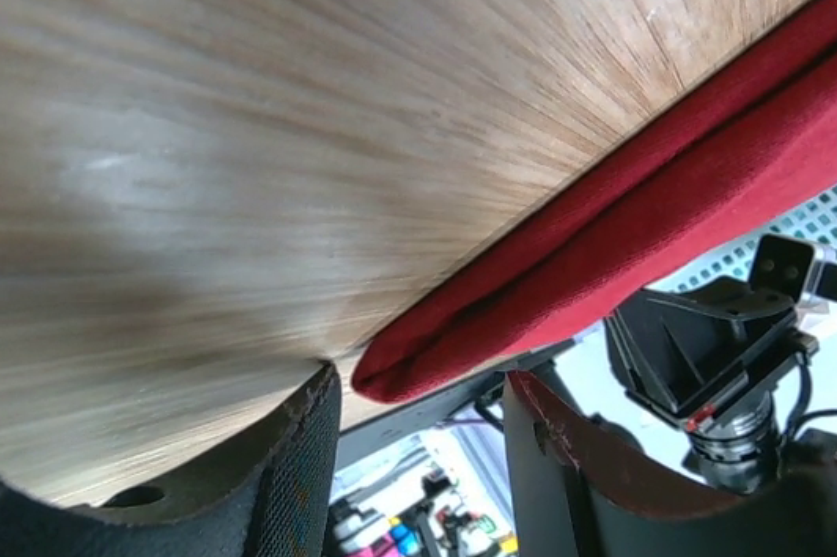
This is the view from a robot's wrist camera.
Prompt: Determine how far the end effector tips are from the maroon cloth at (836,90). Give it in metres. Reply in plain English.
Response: The distance separating the maroon cloth at (836,90) from the fingertips is 0.099 meters.

